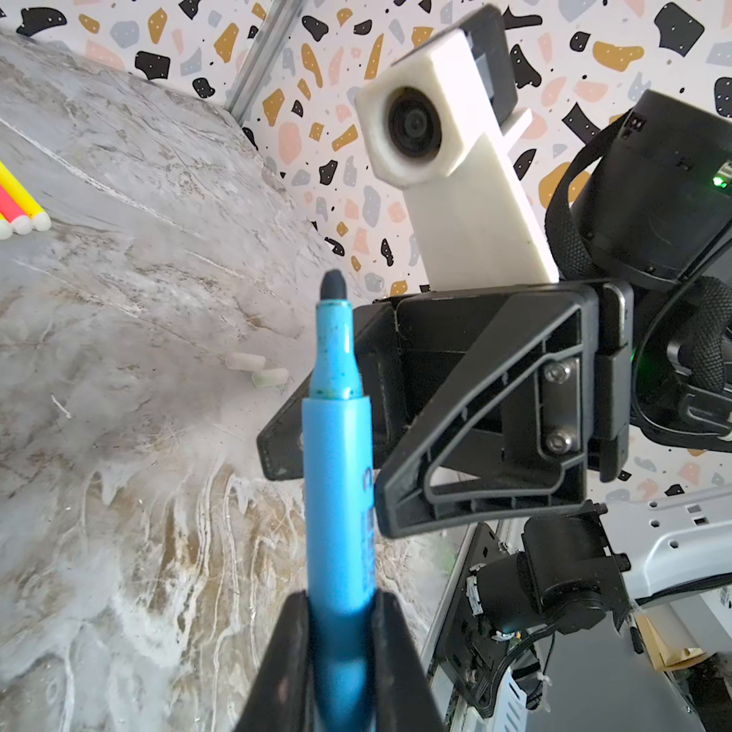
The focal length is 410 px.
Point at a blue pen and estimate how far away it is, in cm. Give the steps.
Position in the image: (336, 409)
Edge pixels: (305, 503), (373, 501)
Span in the image = sqrt((373 - 305)^2 + (503 - 501)^2) = 68 px
True span ≈ 1.4 cm
Depth = focal length * true span / span in the image = 410 * 1.4 / 68 = 8.4 cm
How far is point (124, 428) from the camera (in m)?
0.289
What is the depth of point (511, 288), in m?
0.144
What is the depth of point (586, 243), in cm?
18.7
